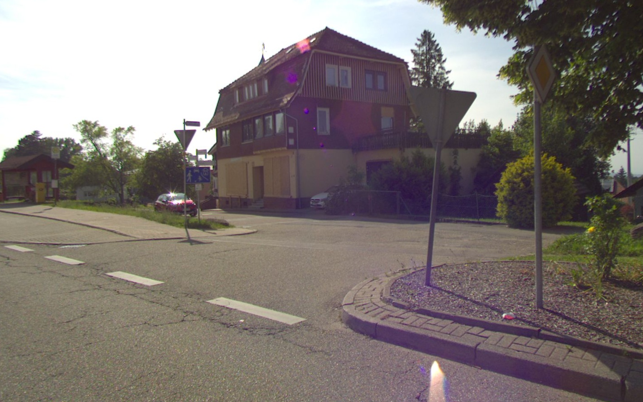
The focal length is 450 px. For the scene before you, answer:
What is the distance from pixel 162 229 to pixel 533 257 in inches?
469

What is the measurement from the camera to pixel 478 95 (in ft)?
17.0

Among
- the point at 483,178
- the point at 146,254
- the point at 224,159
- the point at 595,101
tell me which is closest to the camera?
the point at 595,101

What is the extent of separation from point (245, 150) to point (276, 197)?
19.9 feet

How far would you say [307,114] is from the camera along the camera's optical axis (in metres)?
30.1

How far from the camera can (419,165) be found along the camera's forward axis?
85.9 ft

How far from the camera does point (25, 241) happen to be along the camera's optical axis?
13.5 meters

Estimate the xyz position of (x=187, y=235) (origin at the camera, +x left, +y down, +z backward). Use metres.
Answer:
(4.26, 1.06, -14.56)

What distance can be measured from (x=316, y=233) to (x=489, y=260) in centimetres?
779

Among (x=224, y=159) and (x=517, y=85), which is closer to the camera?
(x=517, y=85)

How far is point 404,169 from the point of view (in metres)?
24.6

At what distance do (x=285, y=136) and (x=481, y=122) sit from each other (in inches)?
1330

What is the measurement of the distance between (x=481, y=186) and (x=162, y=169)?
112ft

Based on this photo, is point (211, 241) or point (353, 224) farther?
point (353, 224)

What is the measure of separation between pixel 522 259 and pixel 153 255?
26.0 ft

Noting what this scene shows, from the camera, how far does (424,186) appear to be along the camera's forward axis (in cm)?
2519

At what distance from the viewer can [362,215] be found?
2454 centimetres

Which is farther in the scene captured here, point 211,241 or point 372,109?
point 372,109

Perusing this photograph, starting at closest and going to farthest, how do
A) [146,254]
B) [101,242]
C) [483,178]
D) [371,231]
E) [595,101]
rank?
1. [595,101]
2. [146,254]
3. [101,242]
4. [371,231]
5. [483,178]

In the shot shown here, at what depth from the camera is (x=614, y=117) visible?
4821 mm

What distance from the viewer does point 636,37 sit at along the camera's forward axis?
3.60 meters

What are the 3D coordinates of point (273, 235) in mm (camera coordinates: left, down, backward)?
(1634, 1139, -15483)

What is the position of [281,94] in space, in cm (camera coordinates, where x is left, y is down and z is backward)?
(276, -715, -3080)
